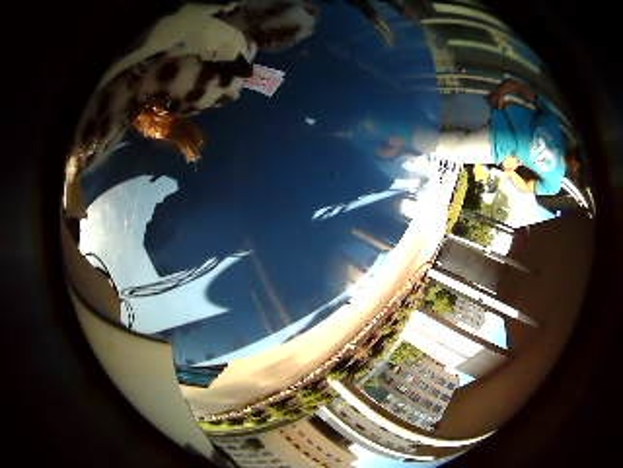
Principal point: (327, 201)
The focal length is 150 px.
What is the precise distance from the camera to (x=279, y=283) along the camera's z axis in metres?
0.154

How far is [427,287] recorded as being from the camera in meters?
6.044

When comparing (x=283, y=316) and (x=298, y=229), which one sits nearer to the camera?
(x=298, y=229)

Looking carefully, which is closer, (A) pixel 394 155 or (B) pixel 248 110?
(B) pixel 248 110

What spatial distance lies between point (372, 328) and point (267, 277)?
16.712 ft

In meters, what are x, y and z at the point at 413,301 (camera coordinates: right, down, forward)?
(3.733, 3.543, 4.952)

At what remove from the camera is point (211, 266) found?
3.93 inches

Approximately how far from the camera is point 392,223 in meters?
0.300

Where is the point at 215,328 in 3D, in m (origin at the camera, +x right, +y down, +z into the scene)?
(-0.125, 0.128, 0.112)

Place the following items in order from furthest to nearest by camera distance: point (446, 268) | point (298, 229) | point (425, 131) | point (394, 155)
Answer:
point (446, 268) > point (425, 131) > point (394, 155) > point (298, 229)

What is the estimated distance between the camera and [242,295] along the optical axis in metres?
0.127

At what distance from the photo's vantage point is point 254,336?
0.153 metres

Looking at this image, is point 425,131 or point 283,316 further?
point 425,131

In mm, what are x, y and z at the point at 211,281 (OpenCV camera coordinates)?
(-100, 58, 102)

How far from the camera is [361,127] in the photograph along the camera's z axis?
15.7 centimetres

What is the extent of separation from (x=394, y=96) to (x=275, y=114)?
0.676ft

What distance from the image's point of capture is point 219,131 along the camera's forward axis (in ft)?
0.251

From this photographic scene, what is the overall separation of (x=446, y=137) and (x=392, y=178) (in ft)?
3.481

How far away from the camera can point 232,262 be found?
11.2 cm

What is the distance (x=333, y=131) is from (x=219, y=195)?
0.393 feet

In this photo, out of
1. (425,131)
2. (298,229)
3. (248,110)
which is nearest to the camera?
(248,110)

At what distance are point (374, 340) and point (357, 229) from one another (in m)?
5.617

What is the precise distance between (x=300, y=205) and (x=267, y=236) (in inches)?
1.68
